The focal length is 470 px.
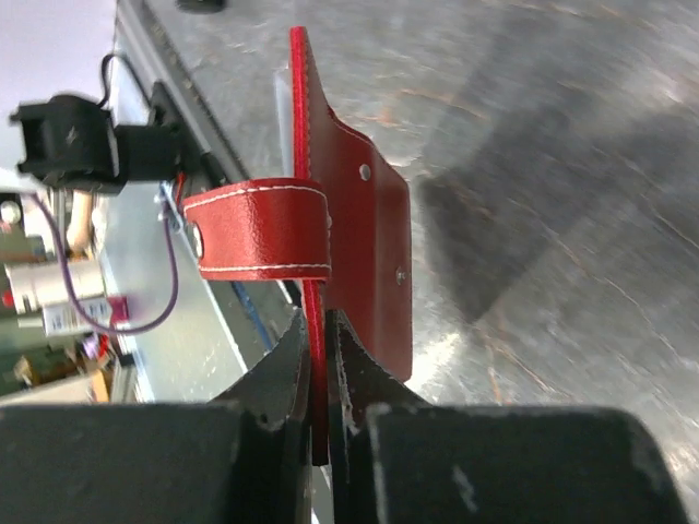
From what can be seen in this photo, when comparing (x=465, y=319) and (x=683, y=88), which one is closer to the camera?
(x=683, y=88)

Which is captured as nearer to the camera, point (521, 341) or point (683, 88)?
point (683, 88)

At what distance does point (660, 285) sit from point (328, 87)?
0.224 metres

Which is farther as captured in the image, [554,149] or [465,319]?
[465,319]

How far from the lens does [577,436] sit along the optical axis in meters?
0.033

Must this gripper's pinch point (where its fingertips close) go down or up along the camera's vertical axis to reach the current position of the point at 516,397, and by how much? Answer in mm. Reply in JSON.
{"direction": "down", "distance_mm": 48}

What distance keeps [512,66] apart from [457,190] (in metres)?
0.062

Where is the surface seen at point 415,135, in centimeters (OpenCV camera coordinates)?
(3.6, -6.9, 26.0)

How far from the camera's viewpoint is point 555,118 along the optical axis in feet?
0.655

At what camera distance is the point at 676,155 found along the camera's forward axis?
169 mm

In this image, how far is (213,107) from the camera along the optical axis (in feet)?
1.488

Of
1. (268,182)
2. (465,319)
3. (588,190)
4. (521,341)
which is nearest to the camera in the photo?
(268,182)

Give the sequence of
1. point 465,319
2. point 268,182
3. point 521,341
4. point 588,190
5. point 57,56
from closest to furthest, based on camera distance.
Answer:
point 268,182
point 588,190
point 521,341
point 465,319
point 57,56

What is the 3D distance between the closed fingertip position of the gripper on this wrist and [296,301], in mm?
233

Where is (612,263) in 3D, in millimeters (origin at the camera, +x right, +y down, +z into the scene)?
(103, 1, 190)

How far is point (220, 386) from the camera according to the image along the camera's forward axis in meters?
0.519

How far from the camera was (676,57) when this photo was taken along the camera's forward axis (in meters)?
0.166

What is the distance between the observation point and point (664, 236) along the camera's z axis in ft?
0.574

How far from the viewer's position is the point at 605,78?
183 mm

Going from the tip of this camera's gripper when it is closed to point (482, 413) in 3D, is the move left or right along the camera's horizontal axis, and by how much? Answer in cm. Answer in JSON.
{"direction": "right", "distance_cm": 1.8}

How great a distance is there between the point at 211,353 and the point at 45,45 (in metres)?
0.499

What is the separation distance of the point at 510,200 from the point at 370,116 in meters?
0.106

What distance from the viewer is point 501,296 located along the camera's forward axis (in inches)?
9.06

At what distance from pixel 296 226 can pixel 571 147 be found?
0.140 metres

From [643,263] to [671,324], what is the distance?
24 millimetres

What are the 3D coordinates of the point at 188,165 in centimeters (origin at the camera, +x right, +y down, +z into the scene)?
(-17.2, -10.3, 49.2)

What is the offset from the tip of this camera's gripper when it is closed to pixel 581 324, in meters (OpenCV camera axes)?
(0.106, 0.009, 0.053)
